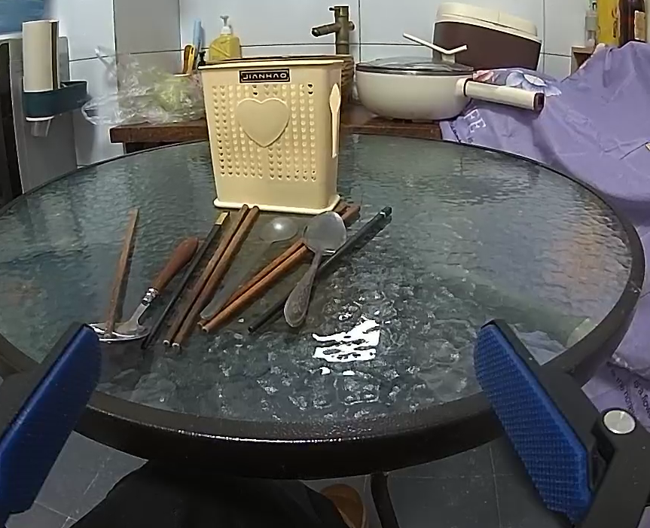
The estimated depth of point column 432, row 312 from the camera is 31.3 centimeters.
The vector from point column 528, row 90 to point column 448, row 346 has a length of 77.9 centimeters.
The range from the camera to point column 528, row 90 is 84.9 centimeters.
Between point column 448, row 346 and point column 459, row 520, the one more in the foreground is point column 448, row 346.
